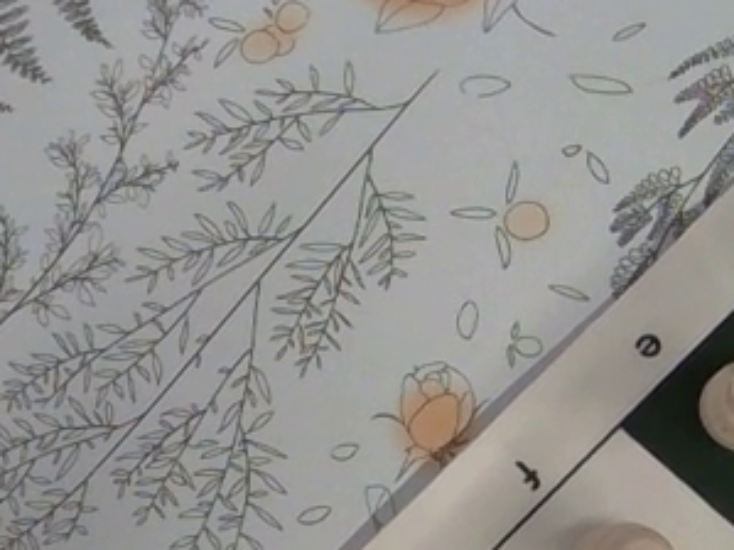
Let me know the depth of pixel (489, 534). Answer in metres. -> 0.229
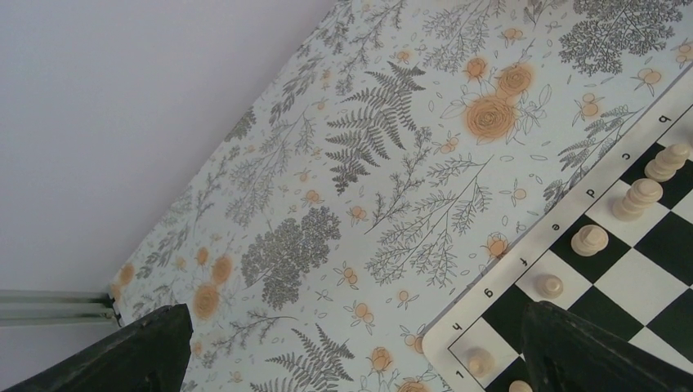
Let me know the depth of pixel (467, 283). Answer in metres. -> 0.293
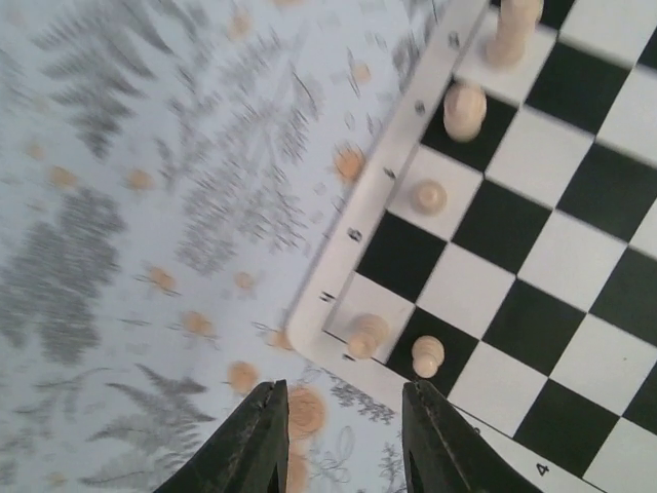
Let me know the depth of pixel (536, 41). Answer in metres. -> 0.212
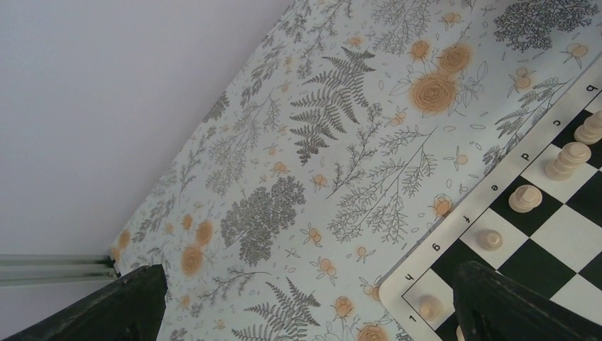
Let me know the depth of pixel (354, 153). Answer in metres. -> 0.344
